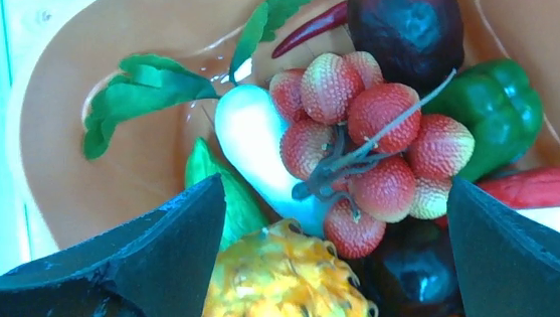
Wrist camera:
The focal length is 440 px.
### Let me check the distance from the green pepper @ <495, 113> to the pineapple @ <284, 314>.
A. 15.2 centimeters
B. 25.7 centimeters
A. 15.2 centimeters

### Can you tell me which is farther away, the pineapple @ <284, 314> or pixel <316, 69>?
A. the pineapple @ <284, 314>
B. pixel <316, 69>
B. pixel <316, 69>

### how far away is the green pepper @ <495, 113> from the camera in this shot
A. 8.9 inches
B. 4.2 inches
A. 8.9 inches

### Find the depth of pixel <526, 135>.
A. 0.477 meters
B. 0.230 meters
B. 0.230 meters

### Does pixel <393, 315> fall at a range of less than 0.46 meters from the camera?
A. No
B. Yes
B. Yes

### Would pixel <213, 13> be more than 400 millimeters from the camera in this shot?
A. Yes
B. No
B. No

